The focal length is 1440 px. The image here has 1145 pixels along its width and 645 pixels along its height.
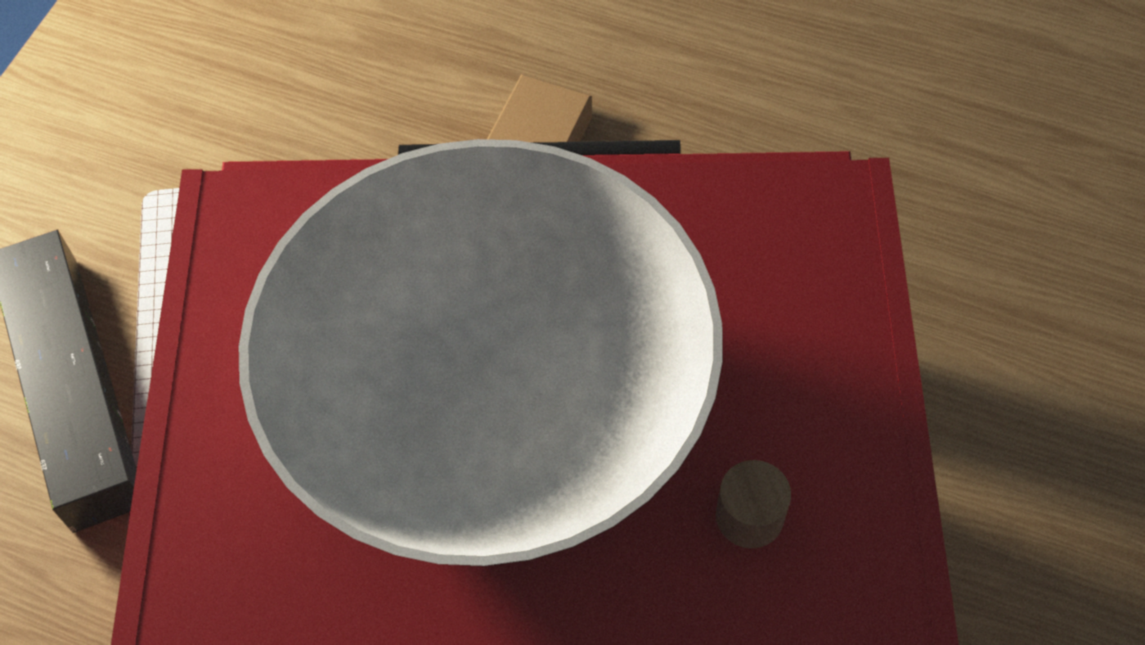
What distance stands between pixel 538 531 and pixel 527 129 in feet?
1.556

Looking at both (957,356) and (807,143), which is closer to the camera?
(957,356)

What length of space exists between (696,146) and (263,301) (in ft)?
1.591

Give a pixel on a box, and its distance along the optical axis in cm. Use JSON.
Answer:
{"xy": [65, 383], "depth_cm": 79.6}

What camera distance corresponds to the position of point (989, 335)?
843mm

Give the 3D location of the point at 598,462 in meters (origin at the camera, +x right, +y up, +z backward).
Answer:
(0.009, -0.046, -0.479)

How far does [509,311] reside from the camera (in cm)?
51.4

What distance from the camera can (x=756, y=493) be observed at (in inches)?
18.15

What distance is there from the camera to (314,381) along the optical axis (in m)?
0.486

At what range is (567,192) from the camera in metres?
0.505

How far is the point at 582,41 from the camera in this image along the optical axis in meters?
0.956

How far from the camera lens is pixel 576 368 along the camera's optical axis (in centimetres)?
50.2

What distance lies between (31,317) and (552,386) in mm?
438

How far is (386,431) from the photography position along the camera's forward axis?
491mm

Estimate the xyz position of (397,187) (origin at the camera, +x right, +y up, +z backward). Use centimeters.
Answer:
(-6.1, 4.7, -50.3)

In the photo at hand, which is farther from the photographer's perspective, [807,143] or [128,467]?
[807,143]

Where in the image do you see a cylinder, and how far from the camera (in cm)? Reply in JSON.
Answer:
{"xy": [752, 503], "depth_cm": 45.9}

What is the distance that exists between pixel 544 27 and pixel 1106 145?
1.211ft
